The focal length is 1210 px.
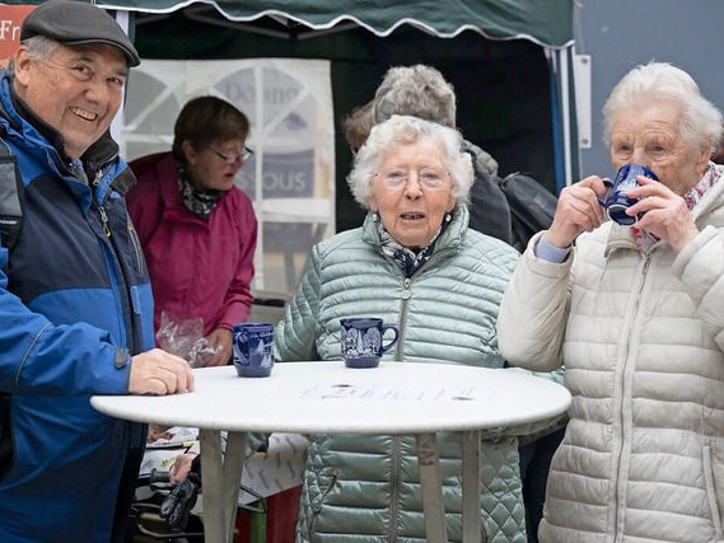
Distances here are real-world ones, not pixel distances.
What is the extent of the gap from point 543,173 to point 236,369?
3118 millimetres

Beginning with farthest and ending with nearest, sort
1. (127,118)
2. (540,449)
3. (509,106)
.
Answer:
(127,118), (509,106), (540,449)

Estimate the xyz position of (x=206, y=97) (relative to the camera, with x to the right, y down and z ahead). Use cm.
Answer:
(-65, -73, 508)

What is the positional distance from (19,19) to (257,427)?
90.4 inches

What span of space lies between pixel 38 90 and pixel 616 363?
1.34m

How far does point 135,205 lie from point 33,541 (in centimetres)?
249

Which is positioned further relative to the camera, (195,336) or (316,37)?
(316,37)

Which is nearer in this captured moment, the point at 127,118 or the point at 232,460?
the point at 232,460

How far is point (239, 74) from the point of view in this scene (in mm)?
7900

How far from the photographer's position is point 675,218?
7.93ft

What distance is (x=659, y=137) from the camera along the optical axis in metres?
2.57

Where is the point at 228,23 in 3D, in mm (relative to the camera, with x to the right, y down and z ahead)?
(-641, -1190, 5804)

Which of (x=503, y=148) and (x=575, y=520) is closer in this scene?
(x=575, y=520)

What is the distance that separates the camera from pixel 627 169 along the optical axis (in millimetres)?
2491

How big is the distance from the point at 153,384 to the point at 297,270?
5.65 metres

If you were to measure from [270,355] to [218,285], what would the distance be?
2386 mm

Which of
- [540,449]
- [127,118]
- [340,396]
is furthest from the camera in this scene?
[127,118]

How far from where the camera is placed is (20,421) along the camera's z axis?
241 centimetres

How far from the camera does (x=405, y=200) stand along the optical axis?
302 centimetres

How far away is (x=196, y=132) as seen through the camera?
4.98m

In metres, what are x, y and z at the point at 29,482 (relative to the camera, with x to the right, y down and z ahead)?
(-0.67, 0.43, 2.44)

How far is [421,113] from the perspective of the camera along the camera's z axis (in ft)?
12.2

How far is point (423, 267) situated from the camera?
9.83 ft
